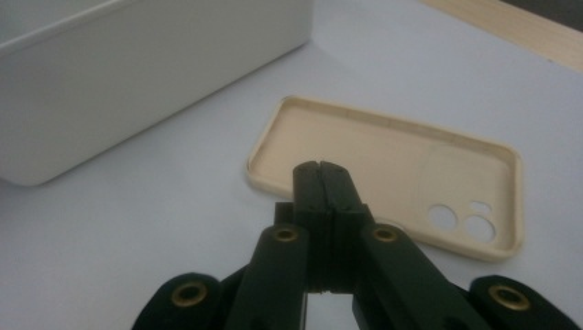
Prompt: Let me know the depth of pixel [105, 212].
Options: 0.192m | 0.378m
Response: 0.192m

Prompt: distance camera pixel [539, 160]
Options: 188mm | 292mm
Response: 188mm

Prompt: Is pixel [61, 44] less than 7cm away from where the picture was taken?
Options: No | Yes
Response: No

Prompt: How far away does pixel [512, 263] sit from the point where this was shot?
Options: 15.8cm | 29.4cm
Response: 15.8cm

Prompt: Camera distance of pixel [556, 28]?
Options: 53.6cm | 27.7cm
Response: 27.7cm

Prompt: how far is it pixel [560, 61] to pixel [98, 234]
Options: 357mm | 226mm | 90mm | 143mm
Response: 357mm

